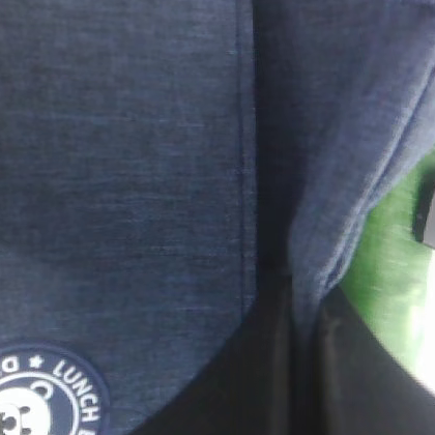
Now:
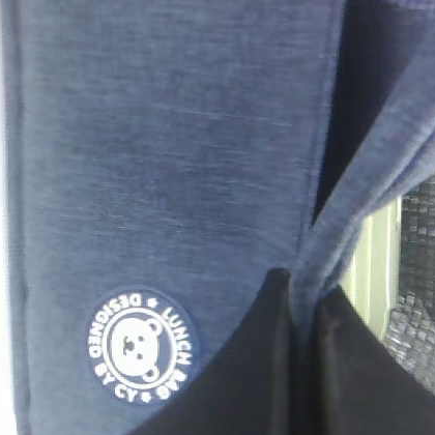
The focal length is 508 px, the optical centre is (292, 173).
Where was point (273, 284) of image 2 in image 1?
on the gripper
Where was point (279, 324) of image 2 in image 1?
on the gripper
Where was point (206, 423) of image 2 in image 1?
on the gripper
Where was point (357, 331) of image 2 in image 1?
on the gripper
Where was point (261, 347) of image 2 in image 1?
on the gripper
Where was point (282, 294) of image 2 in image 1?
on the gripper
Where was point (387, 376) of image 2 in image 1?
on the gripper
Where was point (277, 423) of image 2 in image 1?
on the gripper
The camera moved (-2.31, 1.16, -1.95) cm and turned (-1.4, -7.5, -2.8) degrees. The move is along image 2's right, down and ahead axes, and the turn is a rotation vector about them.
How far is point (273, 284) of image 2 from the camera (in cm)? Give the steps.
Same point in image 1: it moves with the camera, so can't triangulate
Depth: about 10.8 cm
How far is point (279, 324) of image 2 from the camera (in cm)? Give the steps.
Same point in image 1: it moves with the camera, so can't triangulate
Depth: about 9.1 cm
